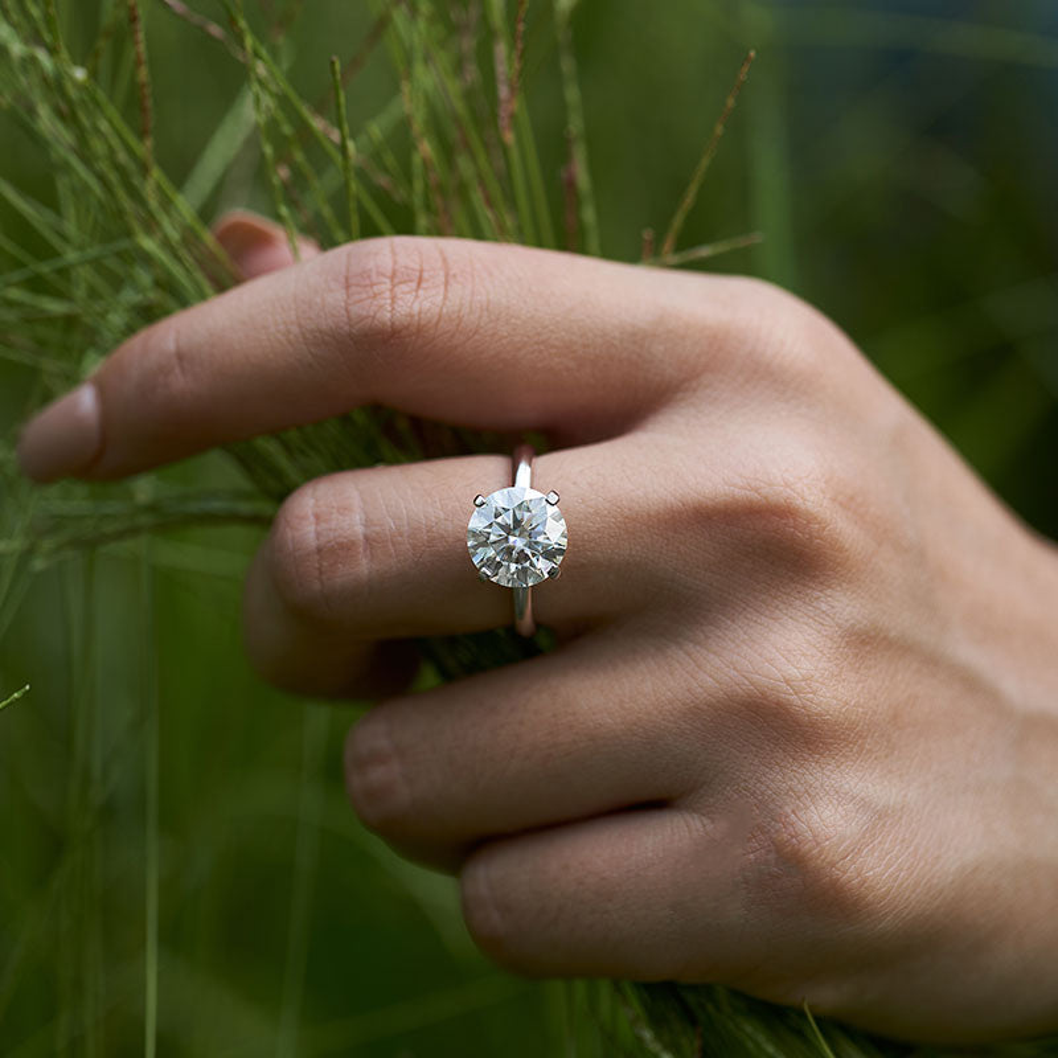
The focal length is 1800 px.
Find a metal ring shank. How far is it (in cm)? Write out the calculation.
Location: (524, 591)
Endpoints: (523, 445), (524, 635)
Apparent size = √((524 − 523)² + (635 − 445)²) = 190 px
Real size ≈ 1.8 cm
Depth = focal length × real size / apparent size = 1800 × 1.8 / 190 = 17.1 cm
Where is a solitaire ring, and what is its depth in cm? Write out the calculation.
Location: (517, 537)
Endpoints: (517, 447), (520, 634)
Apparent size = √((520 − 517)² + (634 − 447)²) = 187 px
Real size ≈ 1.7 cm
Depth = focal length × real size / apparent size = 1800 × 1.7 / 187 = 16.4 cm
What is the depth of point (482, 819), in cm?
17.8
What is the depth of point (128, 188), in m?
0.187
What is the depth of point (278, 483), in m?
0.196
